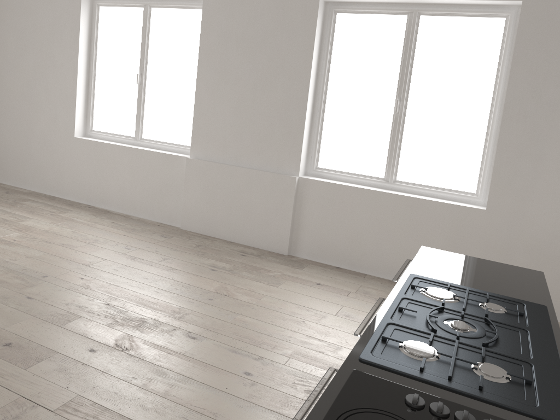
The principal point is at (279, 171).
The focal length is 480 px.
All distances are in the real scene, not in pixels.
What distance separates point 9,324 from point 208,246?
2203 millimetres

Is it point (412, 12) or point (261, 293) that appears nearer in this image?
point (261, 293)

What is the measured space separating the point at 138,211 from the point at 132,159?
625mm

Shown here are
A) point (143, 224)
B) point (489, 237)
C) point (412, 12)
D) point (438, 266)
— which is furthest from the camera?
point (143, 224)

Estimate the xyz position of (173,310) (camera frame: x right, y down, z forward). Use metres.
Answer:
(-0.76, 1.00, 3.47)

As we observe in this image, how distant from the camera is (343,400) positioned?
111 cm

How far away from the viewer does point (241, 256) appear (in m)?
4.80

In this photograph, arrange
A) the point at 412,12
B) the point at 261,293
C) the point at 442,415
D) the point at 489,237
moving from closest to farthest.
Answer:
the point at 442,415 → the point at 261,293 → the point at 489,237 → the point at 412,12

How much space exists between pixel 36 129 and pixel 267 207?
140 inches

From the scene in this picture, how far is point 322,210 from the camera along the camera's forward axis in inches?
191

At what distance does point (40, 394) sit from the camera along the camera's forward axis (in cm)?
239

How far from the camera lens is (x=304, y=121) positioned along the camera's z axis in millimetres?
4866

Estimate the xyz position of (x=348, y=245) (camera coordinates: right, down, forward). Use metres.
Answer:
(0.68, 0.73, 4.78)

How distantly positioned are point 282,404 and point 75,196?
469 cm

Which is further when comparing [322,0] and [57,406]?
[322,0]

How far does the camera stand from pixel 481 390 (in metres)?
1.22

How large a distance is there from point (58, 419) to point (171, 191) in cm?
352

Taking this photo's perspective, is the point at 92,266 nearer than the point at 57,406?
No

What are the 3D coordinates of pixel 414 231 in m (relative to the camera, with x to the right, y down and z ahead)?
(1.25, 0.56, 4.50)

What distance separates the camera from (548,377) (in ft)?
4.34

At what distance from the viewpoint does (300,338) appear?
3261mm

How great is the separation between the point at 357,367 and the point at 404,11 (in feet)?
13.0

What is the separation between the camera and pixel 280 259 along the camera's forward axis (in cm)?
485
